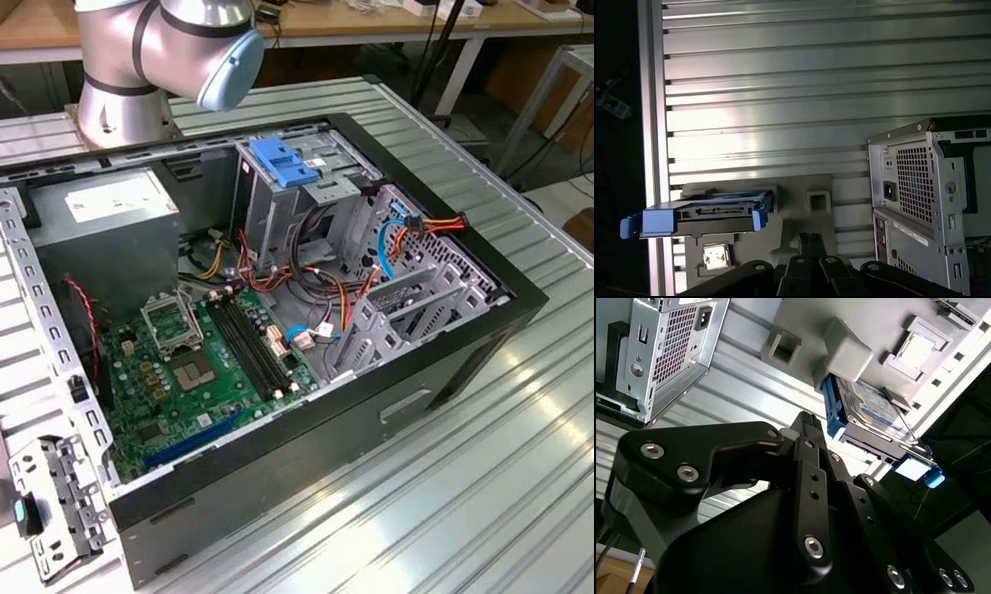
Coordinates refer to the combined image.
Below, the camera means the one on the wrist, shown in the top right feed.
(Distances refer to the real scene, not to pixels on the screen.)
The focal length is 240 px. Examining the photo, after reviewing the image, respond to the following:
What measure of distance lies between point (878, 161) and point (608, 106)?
1336 mm

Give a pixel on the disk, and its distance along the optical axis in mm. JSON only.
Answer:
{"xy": [697, 216], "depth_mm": 206}

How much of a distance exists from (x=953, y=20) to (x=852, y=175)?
0.290 meters

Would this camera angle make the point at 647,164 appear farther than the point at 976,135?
Yes

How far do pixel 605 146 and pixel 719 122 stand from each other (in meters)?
1.131

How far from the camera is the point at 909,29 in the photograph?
37.6 centimetres

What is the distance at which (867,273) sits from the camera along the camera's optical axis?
0.339 ft

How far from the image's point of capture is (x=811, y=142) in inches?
14.43

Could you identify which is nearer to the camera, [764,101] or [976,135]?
[976,135]

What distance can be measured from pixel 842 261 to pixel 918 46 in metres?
0.380

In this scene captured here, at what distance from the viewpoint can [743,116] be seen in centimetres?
36.7

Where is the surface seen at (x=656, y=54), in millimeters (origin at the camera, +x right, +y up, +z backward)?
(-209, 148, -369)

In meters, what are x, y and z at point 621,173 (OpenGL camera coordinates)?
(-0.830, -0.108, -1.165)

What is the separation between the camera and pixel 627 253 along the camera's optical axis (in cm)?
116.1

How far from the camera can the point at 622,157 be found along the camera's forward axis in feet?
3.835

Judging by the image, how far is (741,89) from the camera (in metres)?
0.369

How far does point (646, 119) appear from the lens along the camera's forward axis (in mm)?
364
